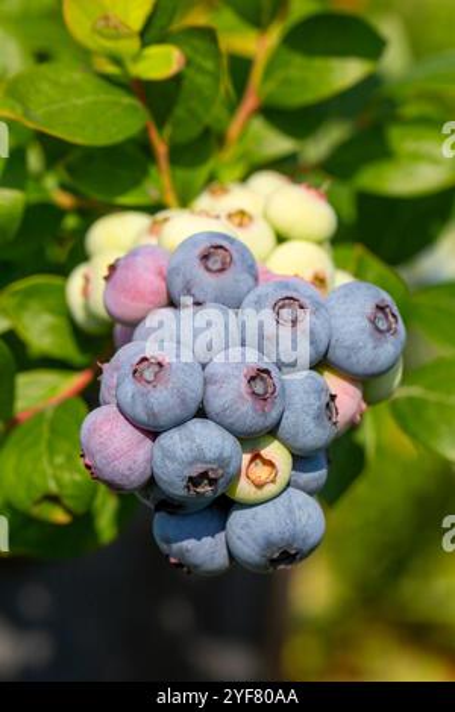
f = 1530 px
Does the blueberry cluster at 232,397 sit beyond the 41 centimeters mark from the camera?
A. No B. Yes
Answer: A
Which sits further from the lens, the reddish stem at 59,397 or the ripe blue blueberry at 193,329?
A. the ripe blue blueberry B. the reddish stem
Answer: B
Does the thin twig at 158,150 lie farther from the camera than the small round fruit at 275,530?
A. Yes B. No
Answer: A
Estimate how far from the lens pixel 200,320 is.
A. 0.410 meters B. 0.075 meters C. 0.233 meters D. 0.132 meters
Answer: C
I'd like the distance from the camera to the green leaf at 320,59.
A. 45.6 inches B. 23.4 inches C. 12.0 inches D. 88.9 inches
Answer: C
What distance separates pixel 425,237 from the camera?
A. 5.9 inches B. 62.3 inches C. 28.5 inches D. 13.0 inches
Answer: D
